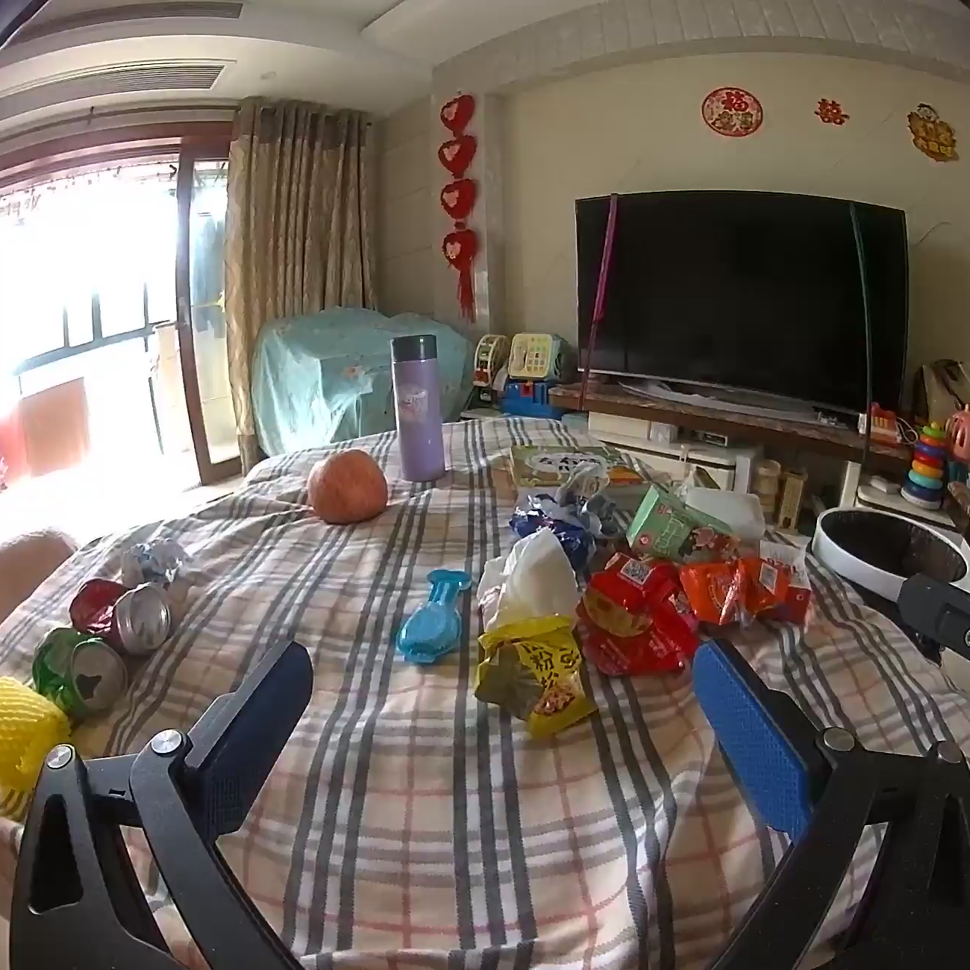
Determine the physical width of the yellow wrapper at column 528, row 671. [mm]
61 mm
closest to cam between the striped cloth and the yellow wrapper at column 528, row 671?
The striped cloth sits closer.
